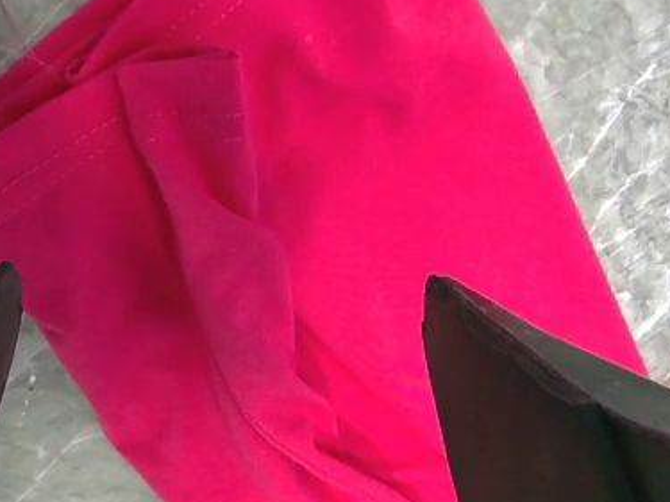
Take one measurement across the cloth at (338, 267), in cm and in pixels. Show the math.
Real span: about 19.3 cm
Edge pixels: (122, 452), (530, 104)
Span in pixels = sqrt((530 - 122)^2 + (452 - 104)^2) = 536 px
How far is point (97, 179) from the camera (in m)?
0.20
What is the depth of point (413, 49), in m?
0.21
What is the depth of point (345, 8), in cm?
20.0
